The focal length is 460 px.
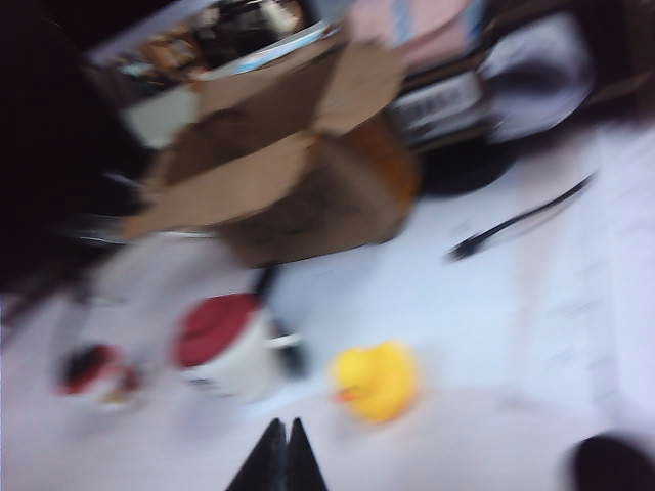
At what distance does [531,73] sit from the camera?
1.357 ft

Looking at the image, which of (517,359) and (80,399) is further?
(80,399)

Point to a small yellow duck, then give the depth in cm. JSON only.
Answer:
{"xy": [378, 382], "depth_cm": 26.3}

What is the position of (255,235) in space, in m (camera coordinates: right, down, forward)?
(-0.078, -0.008, 0.463)

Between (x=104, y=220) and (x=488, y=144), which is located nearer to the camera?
(x=488, y=144)

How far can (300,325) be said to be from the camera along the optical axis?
0.384 m

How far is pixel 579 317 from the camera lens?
27.0cm

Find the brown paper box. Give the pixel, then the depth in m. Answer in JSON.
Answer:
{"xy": [298, 179], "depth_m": 0.323}

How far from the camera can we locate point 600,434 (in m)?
0.213

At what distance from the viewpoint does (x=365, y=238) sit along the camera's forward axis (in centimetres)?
43.4

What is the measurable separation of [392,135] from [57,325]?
1.669ft

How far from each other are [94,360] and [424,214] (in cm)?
31.2

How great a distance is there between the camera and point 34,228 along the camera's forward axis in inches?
25.91

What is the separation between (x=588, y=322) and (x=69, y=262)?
0.764 m

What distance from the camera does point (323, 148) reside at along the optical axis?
1.182 ft

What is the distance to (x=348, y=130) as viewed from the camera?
32.2 centimetres

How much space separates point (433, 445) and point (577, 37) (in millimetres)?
407

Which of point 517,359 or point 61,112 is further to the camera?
point 61,112

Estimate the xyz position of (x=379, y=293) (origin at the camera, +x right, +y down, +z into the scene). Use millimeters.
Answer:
(37, 40, 374)
